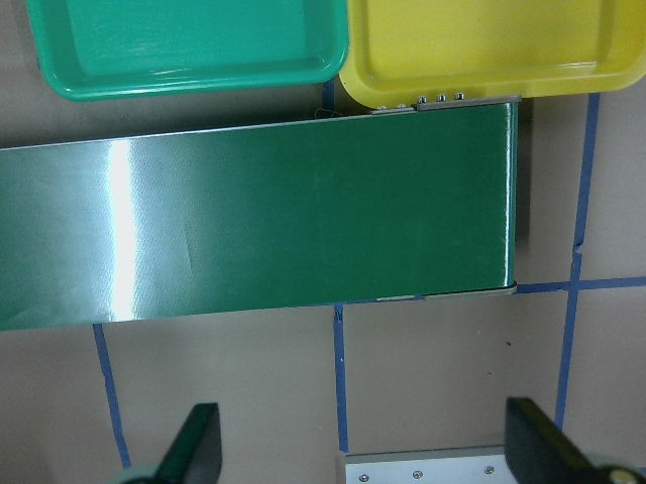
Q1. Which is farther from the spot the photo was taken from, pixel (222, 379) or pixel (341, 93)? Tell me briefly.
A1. Of pixel (222, 379) and pixel (341, 93), the camera is farther from pixel (222, 379).

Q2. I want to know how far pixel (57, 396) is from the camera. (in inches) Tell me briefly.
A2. The depth of pixel (57, 396) is 19.8 in.

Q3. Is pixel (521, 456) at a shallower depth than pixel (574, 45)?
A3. yes

